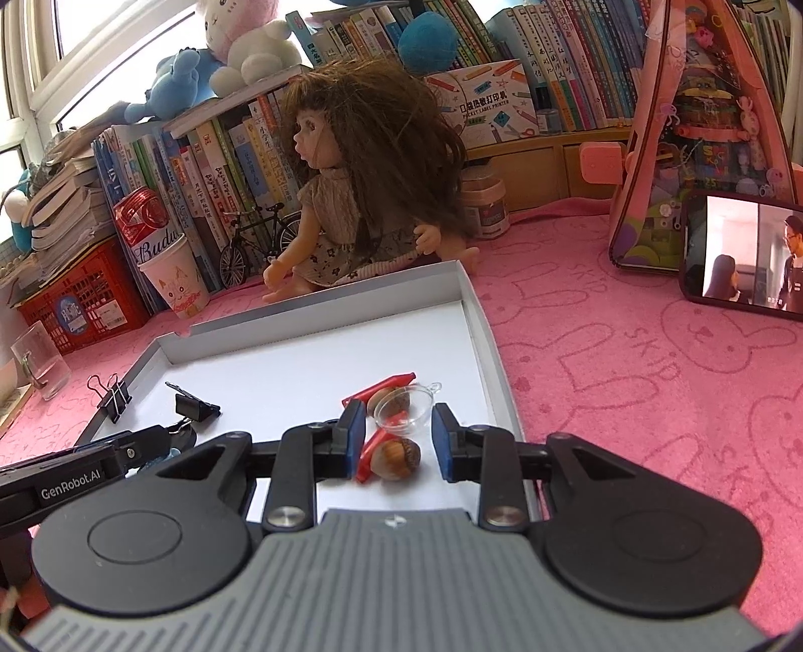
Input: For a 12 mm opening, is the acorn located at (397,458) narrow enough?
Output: No
